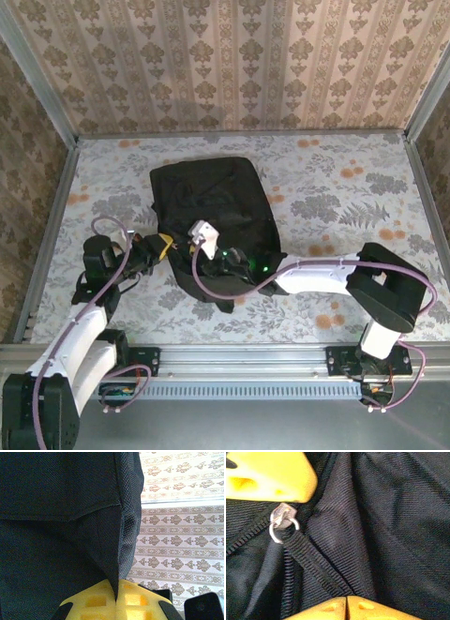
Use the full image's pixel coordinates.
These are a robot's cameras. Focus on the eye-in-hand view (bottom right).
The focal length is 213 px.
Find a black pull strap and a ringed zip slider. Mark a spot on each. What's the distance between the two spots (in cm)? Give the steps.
Black pull strap: at (313, 558), depth ≈ 9.7 cm
Ringed zip slider: at (281, 521), depth ≈ 9.3 cm
Offset in the image plane ≈ 2.2 cm
Depth offset = 9.7 - 9.3 = 0.4 cm
Distance = √(offset in the image plane² + depth offset²) = √(2.2² + 0.4²) = 2.2 cm
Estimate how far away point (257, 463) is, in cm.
7.9
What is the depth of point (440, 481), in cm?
10.9
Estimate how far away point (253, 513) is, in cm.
9.3
